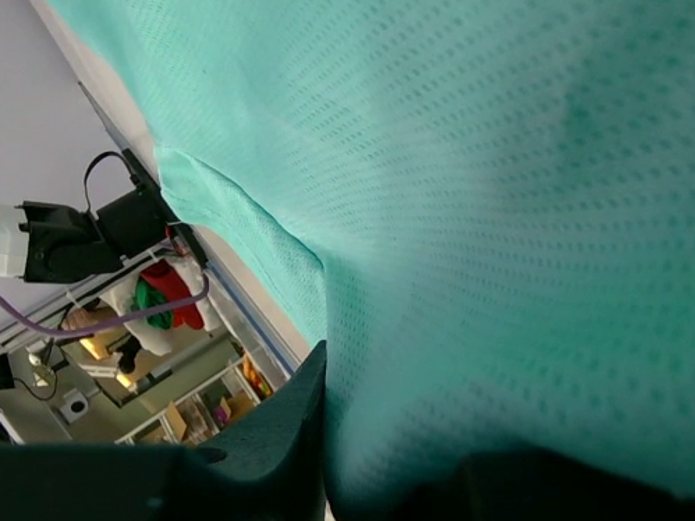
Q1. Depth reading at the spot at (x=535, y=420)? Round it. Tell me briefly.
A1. Close to 2 in.

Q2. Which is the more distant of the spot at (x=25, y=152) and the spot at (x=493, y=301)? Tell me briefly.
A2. The spot at (x=25, y=152), I'd say.

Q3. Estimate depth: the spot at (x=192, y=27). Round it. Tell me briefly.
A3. About 5 in.

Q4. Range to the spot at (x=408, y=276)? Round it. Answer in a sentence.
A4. That's 3 in.

